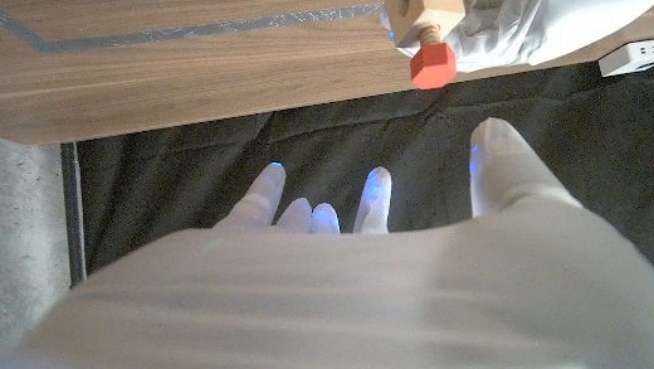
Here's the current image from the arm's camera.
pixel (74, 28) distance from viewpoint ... 341 mm
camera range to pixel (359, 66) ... 518 mm
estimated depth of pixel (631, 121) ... 702 mm
